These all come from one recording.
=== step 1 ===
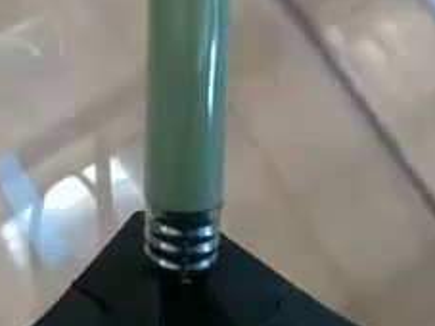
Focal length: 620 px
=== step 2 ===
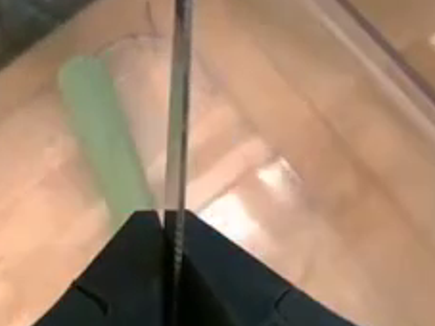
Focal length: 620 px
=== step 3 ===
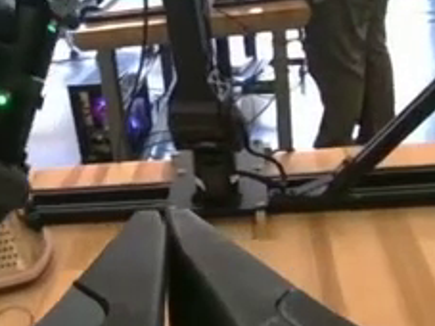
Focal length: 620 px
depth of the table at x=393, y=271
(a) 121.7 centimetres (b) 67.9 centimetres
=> (b) 67.9 centimetres
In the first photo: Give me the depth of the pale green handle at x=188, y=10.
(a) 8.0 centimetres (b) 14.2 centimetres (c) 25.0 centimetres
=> (a) 8.0 centimetres
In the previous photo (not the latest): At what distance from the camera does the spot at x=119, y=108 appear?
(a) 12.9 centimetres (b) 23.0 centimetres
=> (b) 23.0 centimetres
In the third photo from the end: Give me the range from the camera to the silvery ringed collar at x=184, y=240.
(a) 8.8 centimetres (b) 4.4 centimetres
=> (a) 8.8 centimetres
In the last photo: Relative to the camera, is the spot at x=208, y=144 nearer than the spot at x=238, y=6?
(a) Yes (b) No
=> (a) Yes
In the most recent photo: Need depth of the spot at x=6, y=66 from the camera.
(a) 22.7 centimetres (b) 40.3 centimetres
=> (b) 40.3 centimetres
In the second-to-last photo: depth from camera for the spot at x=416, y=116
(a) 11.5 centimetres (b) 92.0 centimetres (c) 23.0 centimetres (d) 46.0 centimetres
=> (c) 23.0 centimetres
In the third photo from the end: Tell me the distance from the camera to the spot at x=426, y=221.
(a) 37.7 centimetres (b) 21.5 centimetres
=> (b) 21.5 centimetres
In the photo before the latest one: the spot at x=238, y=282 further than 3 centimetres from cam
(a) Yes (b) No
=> (a) Yes
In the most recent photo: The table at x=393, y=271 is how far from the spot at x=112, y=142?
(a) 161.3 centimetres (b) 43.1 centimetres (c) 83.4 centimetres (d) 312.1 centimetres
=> (a) 161.3 centimetres
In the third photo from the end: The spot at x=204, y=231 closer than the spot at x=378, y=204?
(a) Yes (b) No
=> (a) Yes
